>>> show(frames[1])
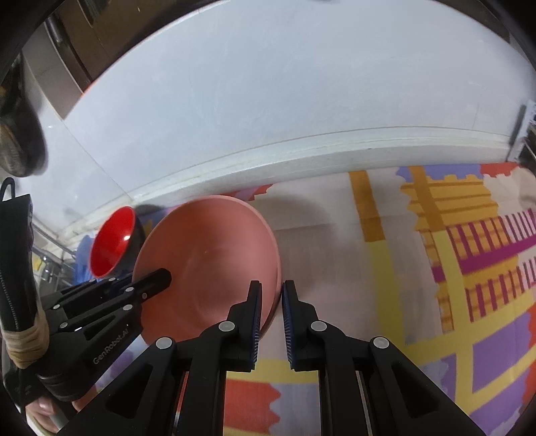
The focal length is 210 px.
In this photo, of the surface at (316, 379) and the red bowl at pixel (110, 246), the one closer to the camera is the surface at (316, 379).
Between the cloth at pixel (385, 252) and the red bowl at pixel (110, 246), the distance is 40 cm.
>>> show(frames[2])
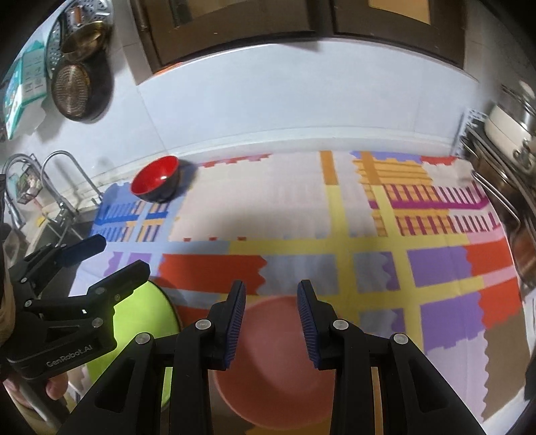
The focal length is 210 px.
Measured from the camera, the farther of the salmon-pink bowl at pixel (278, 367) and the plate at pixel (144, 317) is the plate.
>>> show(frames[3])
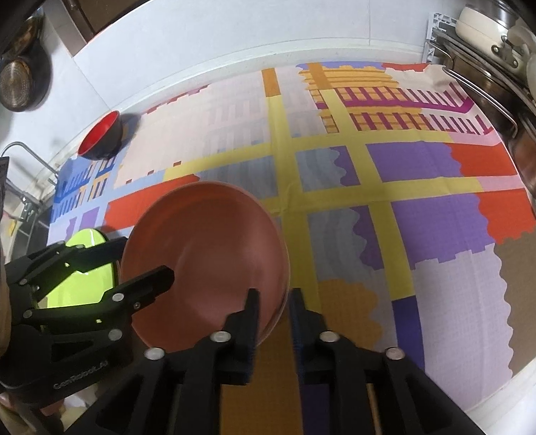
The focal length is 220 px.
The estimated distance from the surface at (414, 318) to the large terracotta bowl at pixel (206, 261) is 18 cm.
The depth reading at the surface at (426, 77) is 29 cm.
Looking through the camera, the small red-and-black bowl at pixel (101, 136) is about 29 cm away.
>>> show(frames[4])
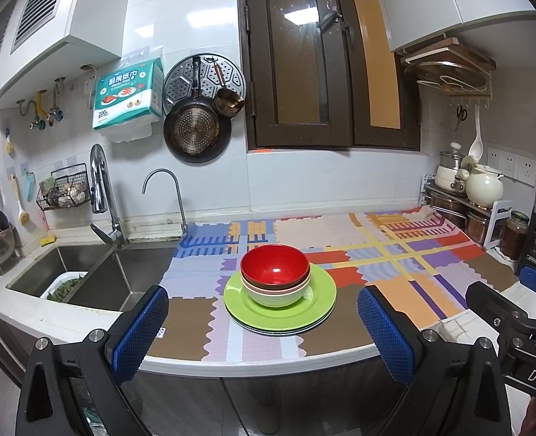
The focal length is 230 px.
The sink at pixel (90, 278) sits 53 cm from the camera.
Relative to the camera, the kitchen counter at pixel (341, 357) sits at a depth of 30 cm.
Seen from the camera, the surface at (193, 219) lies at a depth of 79 cm.
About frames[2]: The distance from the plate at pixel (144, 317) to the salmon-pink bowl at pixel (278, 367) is 20 cm.
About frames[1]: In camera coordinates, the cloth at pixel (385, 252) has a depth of 19 cm.
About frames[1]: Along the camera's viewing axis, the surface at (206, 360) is 6 cm out.
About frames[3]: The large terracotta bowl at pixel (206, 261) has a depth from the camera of 17 cm.
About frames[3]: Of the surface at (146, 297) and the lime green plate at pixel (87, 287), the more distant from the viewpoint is the lime green plate at pixel (87, 287).
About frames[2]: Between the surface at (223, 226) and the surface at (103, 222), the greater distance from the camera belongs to the surface at (103, 222).
